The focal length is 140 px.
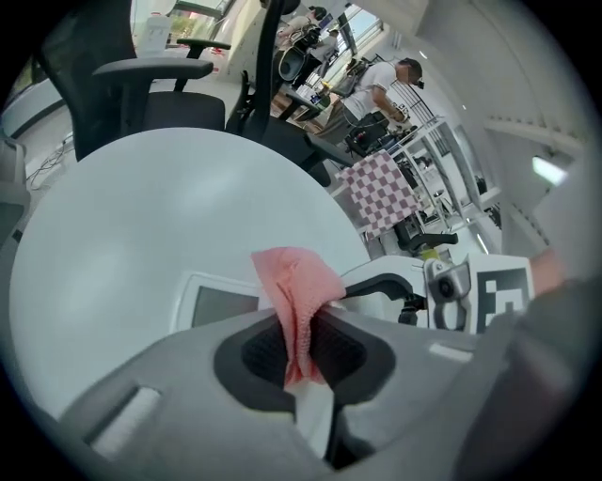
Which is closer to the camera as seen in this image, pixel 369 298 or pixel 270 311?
pixel 270 311

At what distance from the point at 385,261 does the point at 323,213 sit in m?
0.128

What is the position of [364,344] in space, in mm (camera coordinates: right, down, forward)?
(31, 52, 56)

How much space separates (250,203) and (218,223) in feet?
0.147

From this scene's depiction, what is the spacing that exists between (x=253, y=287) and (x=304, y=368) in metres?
0.081

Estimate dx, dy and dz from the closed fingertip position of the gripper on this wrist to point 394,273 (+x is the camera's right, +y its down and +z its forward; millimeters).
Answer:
(87, -18, 15)

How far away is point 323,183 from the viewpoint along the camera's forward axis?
0.741 metres

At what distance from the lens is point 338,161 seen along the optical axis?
495 mm

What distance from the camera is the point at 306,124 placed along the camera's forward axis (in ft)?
7.152

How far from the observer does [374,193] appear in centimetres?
120.0

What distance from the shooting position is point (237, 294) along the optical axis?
4.20 inches

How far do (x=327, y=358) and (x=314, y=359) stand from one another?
0.070 feet

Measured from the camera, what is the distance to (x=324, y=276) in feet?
0.342

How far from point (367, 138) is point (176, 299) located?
113.77 inches

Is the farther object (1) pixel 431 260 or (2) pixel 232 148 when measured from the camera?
(2) pixel 232 148

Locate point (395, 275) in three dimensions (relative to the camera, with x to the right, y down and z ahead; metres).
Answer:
(0.095, 0.037, 0.124)

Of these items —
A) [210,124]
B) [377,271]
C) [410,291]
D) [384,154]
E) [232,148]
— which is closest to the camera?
[410,291]

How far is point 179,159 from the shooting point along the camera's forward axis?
0.378 ft

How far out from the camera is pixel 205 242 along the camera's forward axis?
11.2cm

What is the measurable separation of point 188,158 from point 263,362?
0.665 ft

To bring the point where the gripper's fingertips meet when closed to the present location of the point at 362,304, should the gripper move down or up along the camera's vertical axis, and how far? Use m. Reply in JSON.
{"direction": "down", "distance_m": 0.044}

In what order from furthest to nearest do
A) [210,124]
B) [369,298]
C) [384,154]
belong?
[384,154] > [210,124] > [369,298]

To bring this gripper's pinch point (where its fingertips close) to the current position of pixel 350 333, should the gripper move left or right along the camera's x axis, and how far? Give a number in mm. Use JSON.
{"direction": "right", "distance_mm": 19}

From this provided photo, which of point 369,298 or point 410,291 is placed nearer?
point 410,291

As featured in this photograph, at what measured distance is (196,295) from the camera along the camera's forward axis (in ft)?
0.287

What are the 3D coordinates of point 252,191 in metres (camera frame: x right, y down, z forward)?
(-0.057, -0.058, 0.163)

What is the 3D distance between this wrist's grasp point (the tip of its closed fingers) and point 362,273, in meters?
0.068
